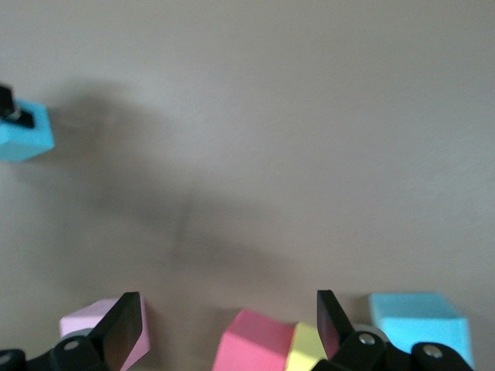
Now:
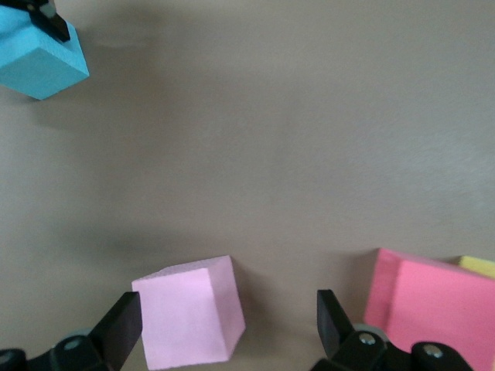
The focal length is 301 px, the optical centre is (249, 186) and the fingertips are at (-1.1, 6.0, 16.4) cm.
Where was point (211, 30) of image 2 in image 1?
[141, 123]
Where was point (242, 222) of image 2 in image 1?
[153, 273]
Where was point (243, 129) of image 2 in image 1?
[157, 204]
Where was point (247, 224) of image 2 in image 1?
[157, 275]
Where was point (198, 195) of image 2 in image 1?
[125, 249]
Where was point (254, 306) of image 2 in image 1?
[157, 335]
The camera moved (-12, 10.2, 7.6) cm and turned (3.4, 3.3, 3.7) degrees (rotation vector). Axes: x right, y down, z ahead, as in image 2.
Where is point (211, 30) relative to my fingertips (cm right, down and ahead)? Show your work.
Match in image 1: (141, 123)
Lens distortion: small
Without the rotation = (141, 123) rotated by (-3.4, -3.3, -3.7) degrees = (119, 148)
Shift in y = 148 - 30 = 118 px
Pixels from centre = 148 - 186 = -38 px
Depth = (focal length * move down - pixels from centre * move ahead) / shift = (301 * 10.2 - (-38) * 7.6) / 118 = (3070.2 - (-288.8)) / 118 = 3359 / 118 = 28.5 cm
Right of the camera ~ -3.6 cm
Down from the camera ~ -15.0 cm
Offset = (right, down, depth) - fingertips = (-3.6, -15.0, 28.5) - (-1.1, 6.0, 16.4) = (-2.5, -21.0, 12.1) cm
Is that point where the fingertips would close? no
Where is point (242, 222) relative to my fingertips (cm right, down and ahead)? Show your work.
Match in image 1: (153, 273)
Lens distortion: small
Without the rotation = (153, 273) rotated by (-3.4, -3.3, -3.7) degrees = (138, 302)
Shift in x = 138 - 242 = -104 px
Pixels from centre = 138 - 249 = -111 px
Depth = (focal length * move right - pixels from centre * move ahead) / shift = (301 * (-12) - (-111) * 7.6) / (-104) = (-3612 - (-843.6)) / (-104) = -2768.4 / (-104) = 26.6 cm
Right of the camera = (x - centre x) * depth / focal length = (242 - 249) * 26.6 / 301 = -0.6 cm
Down from the camera = (y - centre y) * depth / focal length = (222 - 186) * 26.6 / 301 = 3.2 cm
Offset = (right, down, depth) - fingertips = (-0.6, 3.2, 26.6) - (-1.1, 6.0, 16.4) = (0.5, -2.8, 10.2) cm
Is that point where the fingertips would close? no
